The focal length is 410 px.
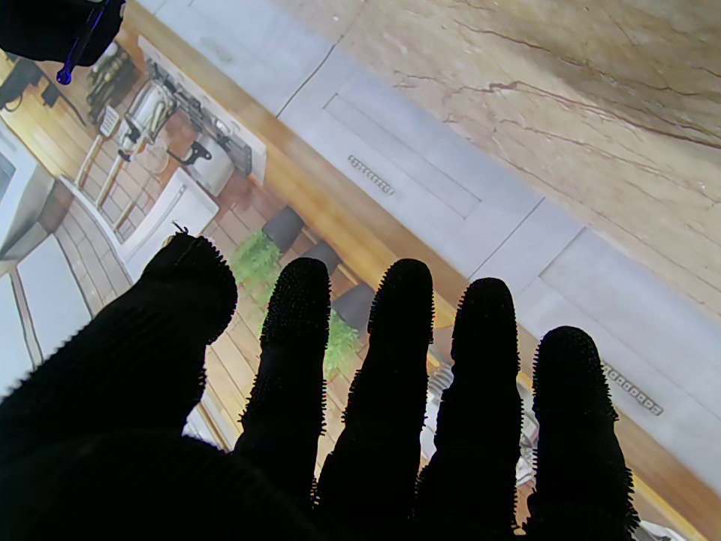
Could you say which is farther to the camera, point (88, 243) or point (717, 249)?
point (88, 243)

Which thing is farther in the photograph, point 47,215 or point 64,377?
point 47,215

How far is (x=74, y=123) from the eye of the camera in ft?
2.394

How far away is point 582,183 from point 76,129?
2.650 ft

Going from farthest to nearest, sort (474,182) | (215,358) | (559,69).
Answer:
(215,358) → (474,182) → (559,69)

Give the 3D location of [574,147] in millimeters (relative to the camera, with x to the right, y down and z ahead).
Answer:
(143, -82, 276)

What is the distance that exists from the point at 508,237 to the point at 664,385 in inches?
7.64

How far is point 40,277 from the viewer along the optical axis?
724 mm

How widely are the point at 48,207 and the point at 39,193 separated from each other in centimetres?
3.5

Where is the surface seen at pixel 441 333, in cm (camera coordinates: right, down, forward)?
(8.7, 6.8, 43.8)

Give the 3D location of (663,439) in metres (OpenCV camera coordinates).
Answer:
(0.264, 0.147, 0.349)

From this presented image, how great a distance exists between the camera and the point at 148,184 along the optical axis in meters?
0.668

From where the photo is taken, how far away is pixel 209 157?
2.057 feet

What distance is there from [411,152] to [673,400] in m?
0.363

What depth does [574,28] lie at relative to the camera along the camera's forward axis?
0.180 metres

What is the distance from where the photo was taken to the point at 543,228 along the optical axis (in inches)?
16.78

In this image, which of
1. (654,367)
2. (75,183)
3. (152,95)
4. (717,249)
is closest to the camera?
(717,249)

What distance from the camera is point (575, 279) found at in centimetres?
40.4

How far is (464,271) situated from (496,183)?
0.338ft

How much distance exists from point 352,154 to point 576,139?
311 millimetres

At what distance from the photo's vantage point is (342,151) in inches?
21.13

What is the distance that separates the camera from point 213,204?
617 millimetres
